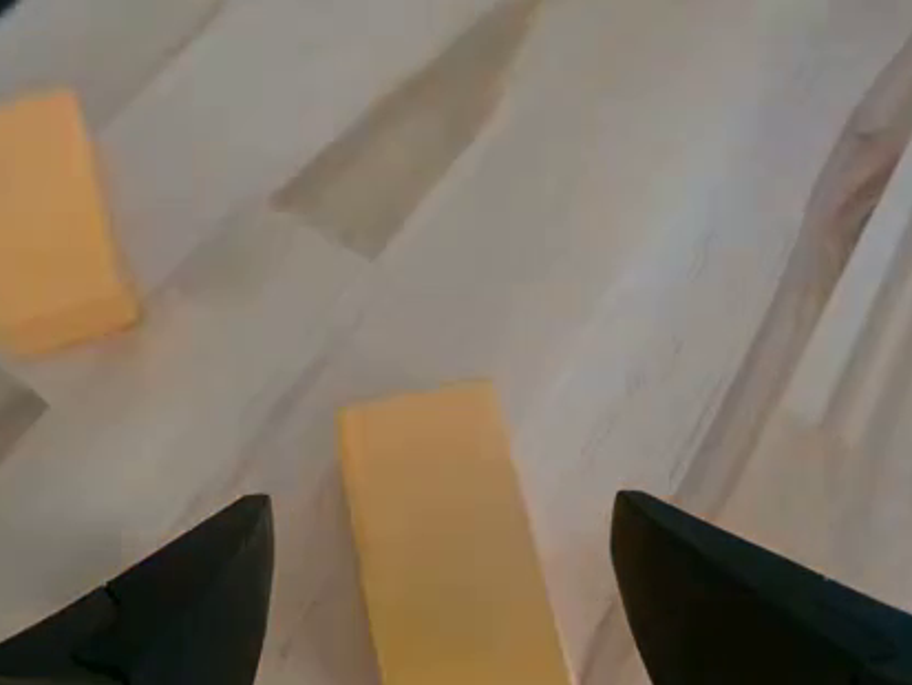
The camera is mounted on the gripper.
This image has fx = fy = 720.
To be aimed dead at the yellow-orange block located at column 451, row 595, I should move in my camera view down.
